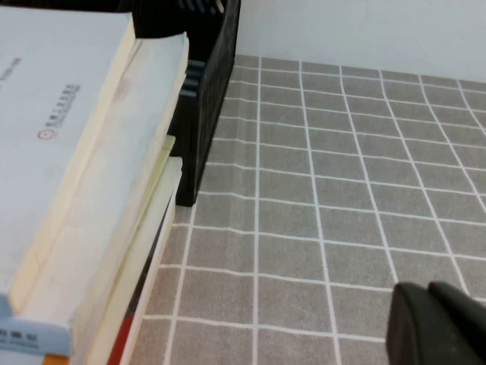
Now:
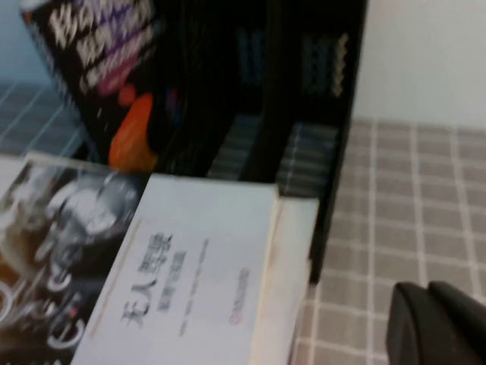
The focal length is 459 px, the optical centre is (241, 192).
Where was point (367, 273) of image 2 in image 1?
[254, 193]
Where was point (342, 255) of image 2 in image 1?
[223, 175]
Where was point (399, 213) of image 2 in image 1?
[289, 139]
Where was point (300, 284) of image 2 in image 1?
[160, 119]
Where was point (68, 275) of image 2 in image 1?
out of view
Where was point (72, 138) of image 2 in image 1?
out of view
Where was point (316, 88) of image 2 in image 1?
[193, 9]
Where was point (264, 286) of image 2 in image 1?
[103, 120]
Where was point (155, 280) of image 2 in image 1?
out of view
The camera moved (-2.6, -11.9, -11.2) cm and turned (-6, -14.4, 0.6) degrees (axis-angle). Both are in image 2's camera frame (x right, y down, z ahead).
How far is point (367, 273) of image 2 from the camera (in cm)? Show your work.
In image 1: (254, 193)
Lens distortion: small
With the camera's turn undone = (254, 193) rotated by (6, 14.4, -0.6) degrees = (373, 143)
Shift in y = 143 - 273 = -130 px
Pixels from centre = 143 - 192 = -49 px
Depth = (focal length × move down - pixels from centre × move ahead) / shift = (459 × (-11.9) - (-49) × (-11.2)) / (-130) = (-5462.1 - 548.8) / (-130) = -6010.9 / (-130) = 46.2 cm
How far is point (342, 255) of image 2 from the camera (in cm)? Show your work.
In image 1: (223, 175)
Lens distortion: small
With the camera's turn undone = (223, 175) rotated by (6, 14.4, -0.6) degrees = (340, 125)
Shift in y = 125 - 255 = -130 px
Pixels from centre = 125 - 192 = -67 px
Depth = (focal length × move down - pixels from centre × move ahead) / shift = (459 × (-11.9) - (-67) × (-11.2)) / (-130) = (-5462.1 - 750.4) / (-130) = -6212.5 / (-130) = 47.8 cm
